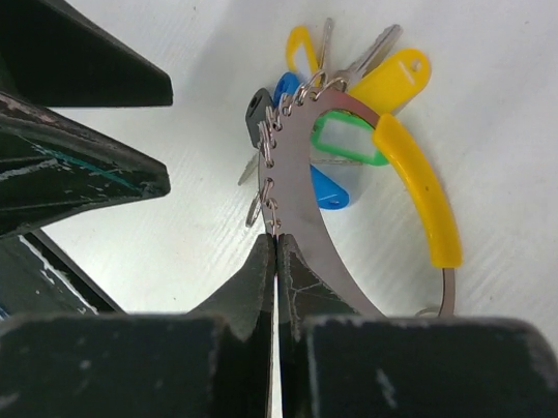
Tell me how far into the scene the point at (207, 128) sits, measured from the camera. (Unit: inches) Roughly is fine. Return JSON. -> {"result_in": 10}
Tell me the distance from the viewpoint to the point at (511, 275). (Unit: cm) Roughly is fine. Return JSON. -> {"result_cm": 19}
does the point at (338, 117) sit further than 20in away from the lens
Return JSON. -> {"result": false}
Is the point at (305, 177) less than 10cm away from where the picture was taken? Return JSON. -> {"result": false}
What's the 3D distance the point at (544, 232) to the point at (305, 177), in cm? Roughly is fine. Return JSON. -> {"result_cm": 12}
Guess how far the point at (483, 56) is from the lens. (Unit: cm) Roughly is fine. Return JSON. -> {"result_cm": 19}
